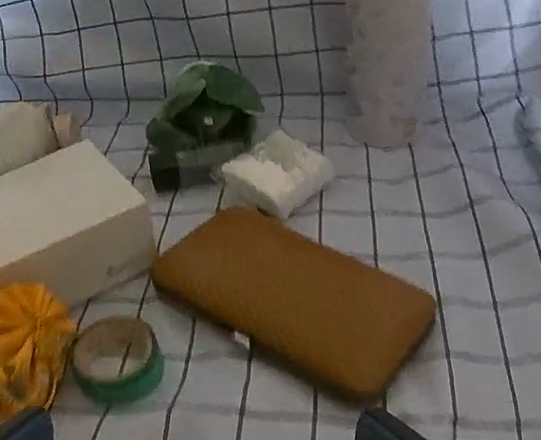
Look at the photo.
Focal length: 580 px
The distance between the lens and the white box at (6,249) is 297 mm.
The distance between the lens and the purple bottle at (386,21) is 383 mm.
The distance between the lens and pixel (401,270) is 340 mm.
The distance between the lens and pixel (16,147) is 362 mm.
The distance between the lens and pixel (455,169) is 400 mm.
